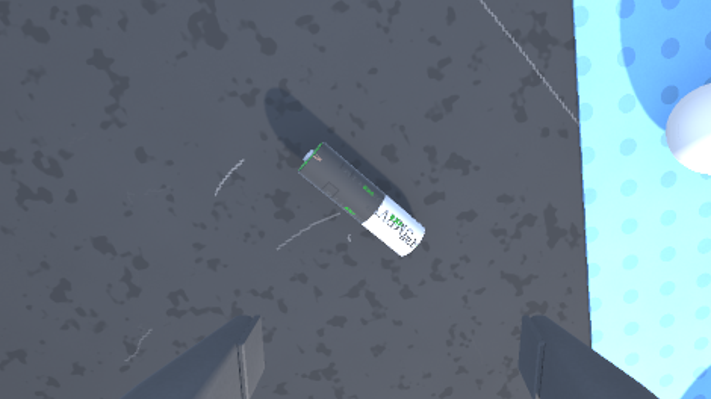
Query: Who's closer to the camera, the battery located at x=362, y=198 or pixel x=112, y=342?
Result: the battery located at x=362, y=198
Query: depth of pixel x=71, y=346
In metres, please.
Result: 0.193 m
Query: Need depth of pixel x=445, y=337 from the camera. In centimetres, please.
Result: 19.2 cm
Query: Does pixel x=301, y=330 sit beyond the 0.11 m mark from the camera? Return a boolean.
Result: true
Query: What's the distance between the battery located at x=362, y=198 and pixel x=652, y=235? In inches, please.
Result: 4.9 in
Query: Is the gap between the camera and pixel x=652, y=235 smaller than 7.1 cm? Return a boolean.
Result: false
